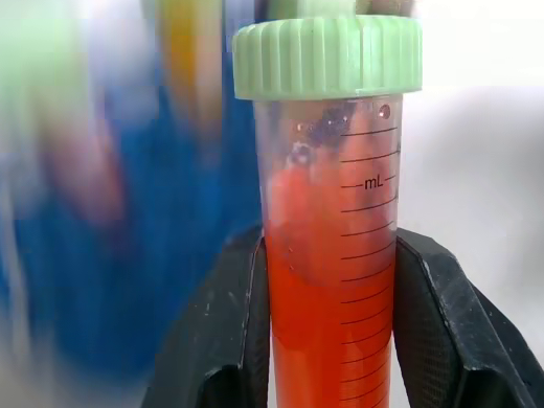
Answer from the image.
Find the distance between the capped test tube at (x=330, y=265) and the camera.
~7.5 centimetres
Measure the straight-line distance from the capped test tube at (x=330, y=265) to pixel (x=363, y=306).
~1.2 centimetres
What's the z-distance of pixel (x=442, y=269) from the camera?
~7.1 centimetres
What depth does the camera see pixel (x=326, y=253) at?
~7.5 centimetres
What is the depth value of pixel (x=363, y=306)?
~7.9 centimetres
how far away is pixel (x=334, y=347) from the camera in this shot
~8.2 centimetres
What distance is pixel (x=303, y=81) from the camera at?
~6.5 centimetres
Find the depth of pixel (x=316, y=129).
~6.9 centimetres
